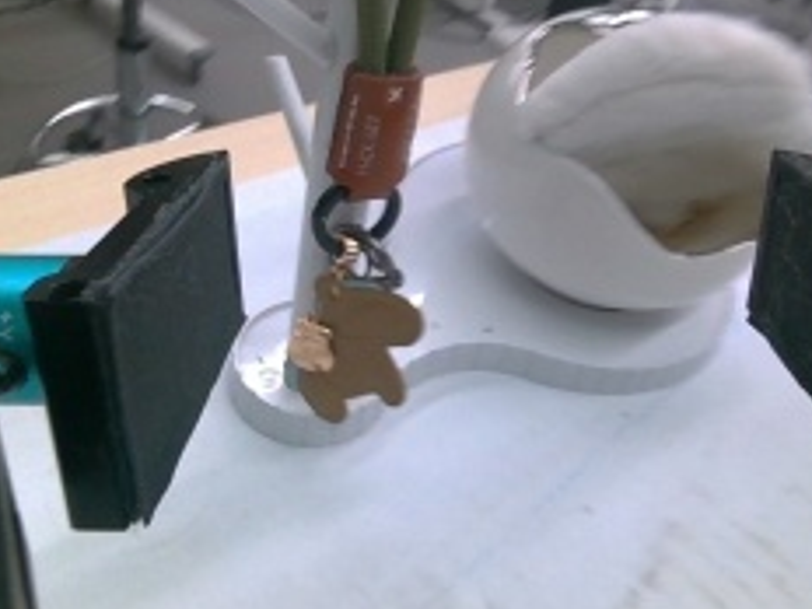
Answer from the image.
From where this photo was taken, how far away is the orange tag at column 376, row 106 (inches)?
7.6in

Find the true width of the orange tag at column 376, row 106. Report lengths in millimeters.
19mm

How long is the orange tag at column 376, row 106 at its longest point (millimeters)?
33mm

